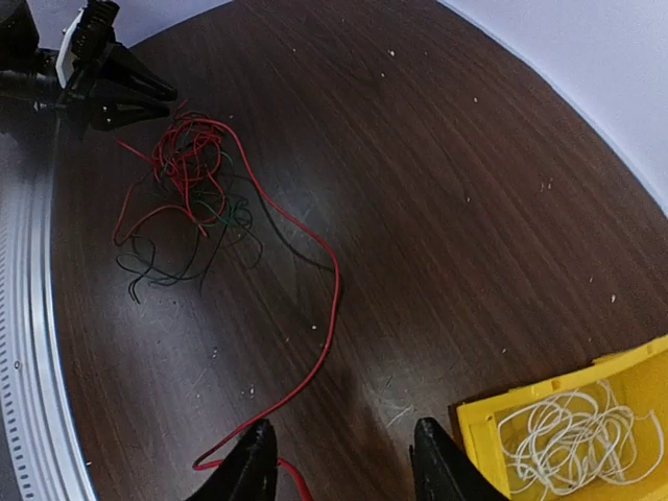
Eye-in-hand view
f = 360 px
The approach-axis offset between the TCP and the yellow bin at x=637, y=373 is 10 cm.
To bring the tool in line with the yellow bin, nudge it right.
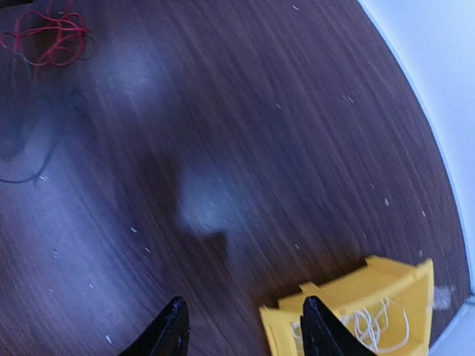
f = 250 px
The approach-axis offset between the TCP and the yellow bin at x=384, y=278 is 8 cm.
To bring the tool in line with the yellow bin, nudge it right.
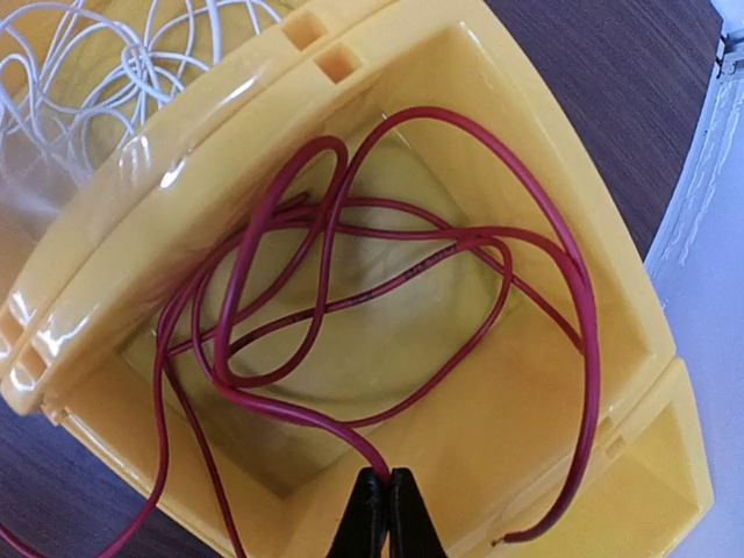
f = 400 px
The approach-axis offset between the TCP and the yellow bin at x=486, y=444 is 2 cm.
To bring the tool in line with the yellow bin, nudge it right.
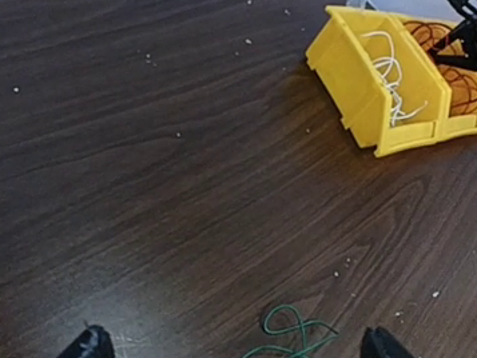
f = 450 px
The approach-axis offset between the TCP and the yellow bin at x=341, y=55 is 42 cm.
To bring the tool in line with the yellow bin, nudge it right.
